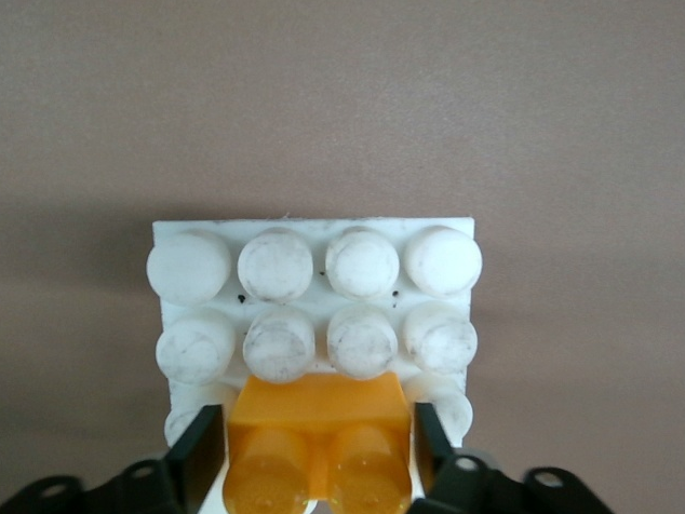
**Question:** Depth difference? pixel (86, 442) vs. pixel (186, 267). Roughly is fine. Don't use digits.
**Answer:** three centimetres

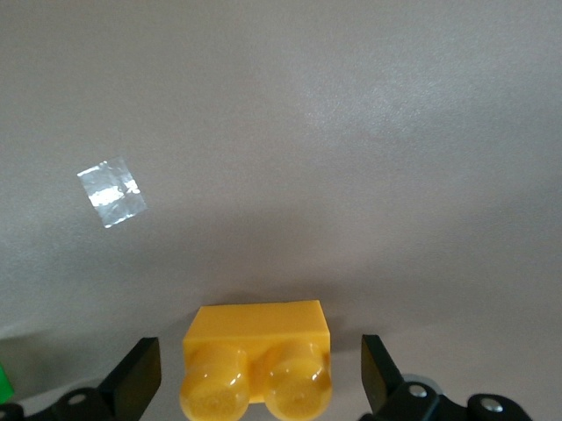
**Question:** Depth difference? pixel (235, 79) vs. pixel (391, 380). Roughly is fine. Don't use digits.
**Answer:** five centimetres

